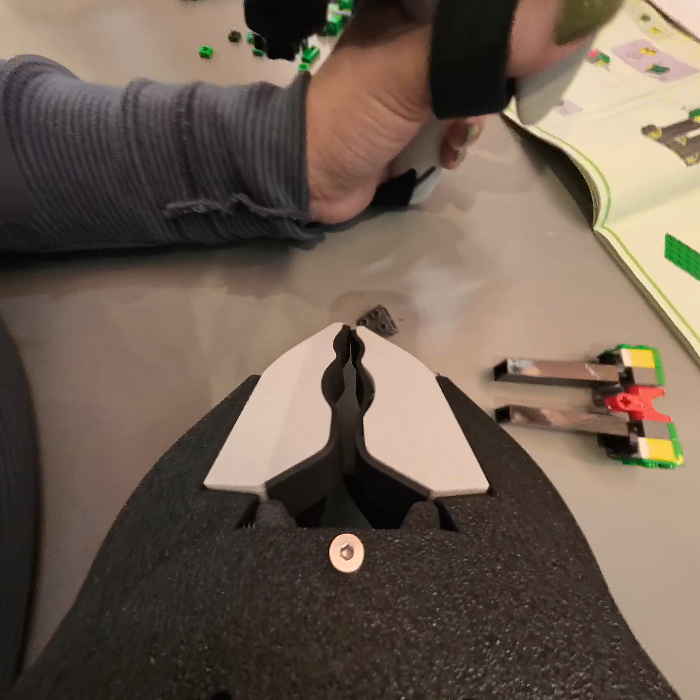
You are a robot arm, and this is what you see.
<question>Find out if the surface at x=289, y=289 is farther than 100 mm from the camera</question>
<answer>yes</answer>
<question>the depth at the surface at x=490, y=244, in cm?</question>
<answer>17.7 cm</answer>
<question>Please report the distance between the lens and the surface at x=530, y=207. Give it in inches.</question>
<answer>7.3 in</answer>
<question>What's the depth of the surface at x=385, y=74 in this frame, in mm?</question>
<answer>103 mm</answer>
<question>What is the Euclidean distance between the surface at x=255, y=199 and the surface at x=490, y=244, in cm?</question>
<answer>13.6 cm</answer>
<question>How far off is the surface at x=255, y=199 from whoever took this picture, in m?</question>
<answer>0.133 m</answer>
